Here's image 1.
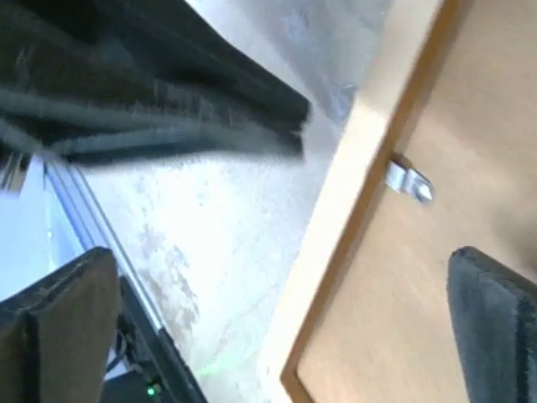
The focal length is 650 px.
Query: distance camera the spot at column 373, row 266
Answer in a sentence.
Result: I'd say 0.203 metres.
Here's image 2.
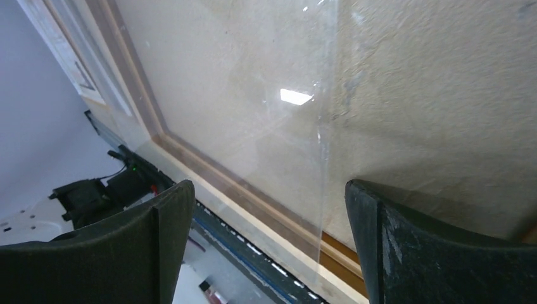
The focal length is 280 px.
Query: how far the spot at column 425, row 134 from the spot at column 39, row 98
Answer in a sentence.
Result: That's roughly 0.760 metres.
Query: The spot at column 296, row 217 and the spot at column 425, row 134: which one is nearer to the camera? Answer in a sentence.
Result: I'd say the spot at column 425, row 134.
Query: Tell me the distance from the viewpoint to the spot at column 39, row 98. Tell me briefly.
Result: About 0.594 metres from the camera.
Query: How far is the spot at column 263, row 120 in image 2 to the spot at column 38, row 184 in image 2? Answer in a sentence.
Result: My estimate is 0.751 metres.
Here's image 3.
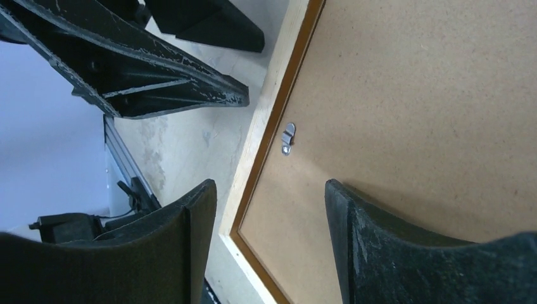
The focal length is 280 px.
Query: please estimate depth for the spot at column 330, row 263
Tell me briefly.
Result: 0.171 metres.
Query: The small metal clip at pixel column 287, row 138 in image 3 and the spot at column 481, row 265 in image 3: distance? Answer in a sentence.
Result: I'd say 0.140 metres.
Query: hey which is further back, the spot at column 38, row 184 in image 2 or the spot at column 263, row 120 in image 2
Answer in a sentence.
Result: That's the spot at column 38, row 184 in image 2.
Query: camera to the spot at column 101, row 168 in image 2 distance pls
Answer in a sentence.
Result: The depth is 0.763 metres.
